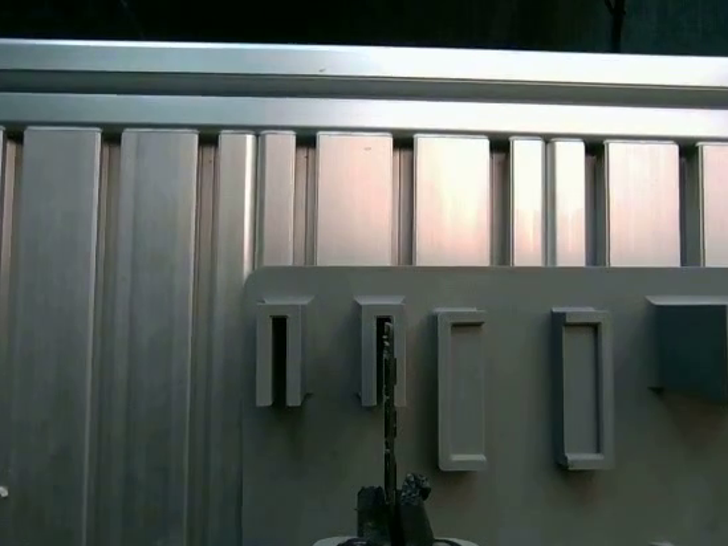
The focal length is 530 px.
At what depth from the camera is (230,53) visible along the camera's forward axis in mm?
213

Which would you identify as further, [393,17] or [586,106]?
[393,17]

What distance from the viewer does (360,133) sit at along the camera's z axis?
8.48 inches

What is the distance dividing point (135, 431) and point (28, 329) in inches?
2.33

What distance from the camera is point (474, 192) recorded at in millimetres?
216

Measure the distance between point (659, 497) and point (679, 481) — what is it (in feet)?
0.033

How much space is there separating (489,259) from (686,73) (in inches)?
4.54

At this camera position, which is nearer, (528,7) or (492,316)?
(492,316)

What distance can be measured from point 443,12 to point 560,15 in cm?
24.1

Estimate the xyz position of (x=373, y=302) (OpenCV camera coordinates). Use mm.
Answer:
(3, 11, 195)

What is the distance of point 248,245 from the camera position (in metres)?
0.210

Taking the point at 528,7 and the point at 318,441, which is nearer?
the point at 318,441

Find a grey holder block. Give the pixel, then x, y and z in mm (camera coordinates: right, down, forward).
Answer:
(366, 354), at (1, 29, 188)

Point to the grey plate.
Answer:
(325,487)

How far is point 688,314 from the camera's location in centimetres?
19.1

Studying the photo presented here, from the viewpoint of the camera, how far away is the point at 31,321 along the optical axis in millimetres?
203

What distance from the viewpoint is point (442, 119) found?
217 mm

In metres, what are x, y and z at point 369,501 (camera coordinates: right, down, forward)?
(0.002, 0.070, 0.159)

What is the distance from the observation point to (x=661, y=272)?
0.213 metres
